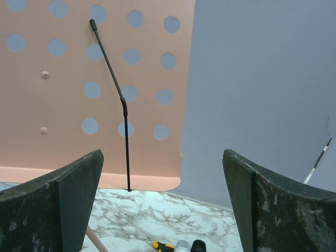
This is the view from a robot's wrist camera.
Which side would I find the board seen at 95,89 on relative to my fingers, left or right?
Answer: left
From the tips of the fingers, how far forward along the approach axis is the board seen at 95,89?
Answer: around 10.7 cm
